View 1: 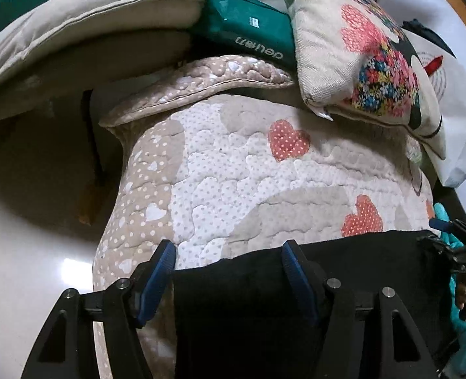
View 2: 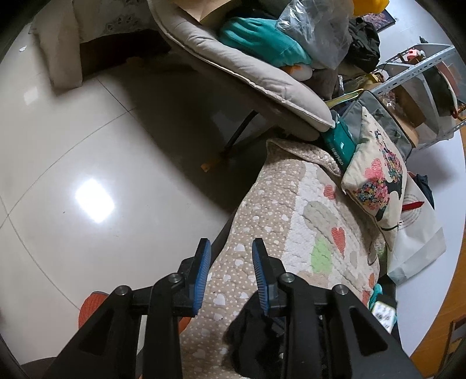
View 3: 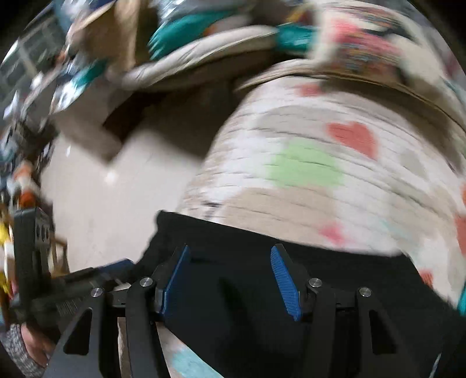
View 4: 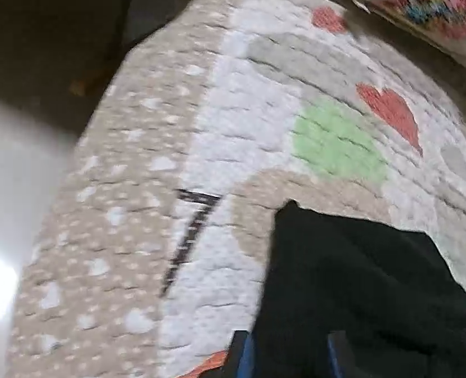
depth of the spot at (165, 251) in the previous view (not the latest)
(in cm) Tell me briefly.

I'd say 18.4 cm.

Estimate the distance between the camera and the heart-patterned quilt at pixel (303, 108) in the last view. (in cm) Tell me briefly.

Looks like 26.3 cm.

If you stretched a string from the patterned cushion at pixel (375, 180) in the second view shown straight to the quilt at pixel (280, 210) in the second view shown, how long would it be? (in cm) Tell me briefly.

About 30.7 cm apart.

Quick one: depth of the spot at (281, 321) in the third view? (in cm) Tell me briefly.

I'd say 13.4 cm.

